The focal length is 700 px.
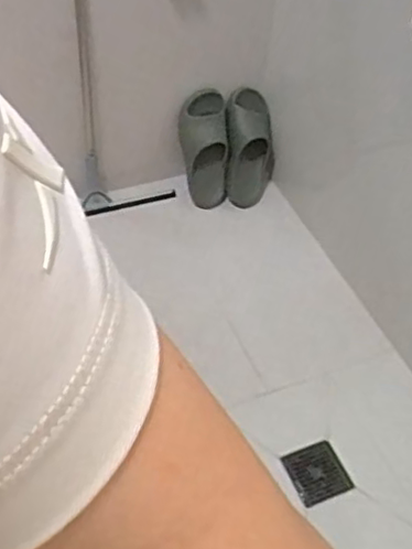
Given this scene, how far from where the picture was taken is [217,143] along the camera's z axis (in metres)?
1.50

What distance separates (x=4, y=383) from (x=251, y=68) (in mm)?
1417

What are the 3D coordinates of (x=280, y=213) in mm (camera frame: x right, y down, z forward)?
(166, -137, 1549)

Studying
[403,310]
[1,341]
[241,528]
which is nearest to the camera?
[1,341]

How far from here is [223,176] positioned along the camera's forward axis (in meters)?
1.54

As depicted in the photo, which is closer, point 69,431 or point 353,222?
point 69,431

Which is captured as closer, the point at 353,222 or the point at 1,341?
the point at 1,341

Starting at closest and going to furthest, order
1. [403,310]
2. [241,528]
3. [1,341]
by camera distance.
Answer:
[1,341], [241,528], [403,310]

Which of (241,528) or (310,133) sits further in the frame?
(310,133)

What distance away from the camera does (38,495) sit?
4.99 inches

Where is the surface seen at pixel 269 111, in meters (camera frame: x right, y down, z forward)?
(0.141, -0.360, 1.517)

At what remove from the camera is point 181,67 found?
147.6cm

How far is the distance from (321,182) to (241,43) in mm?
339

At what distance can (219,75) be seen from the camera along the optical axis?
1.48 m

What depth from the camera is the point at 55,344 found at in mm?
127

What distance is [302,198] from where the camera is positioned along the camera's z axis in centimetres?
152.0

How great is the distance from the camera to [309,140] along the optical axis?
148.1 cm

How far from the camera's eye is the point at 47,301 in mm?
128

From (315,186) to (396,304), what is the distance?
0.30 metres

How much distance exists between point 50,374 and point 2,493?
0.072 feet

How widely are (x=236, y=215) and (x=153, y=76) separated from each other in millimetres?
359

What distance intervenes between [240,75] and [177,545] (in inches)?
55.73

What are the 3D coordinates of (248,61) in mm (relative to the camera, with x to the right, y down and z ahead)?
(90, -448, 1433)
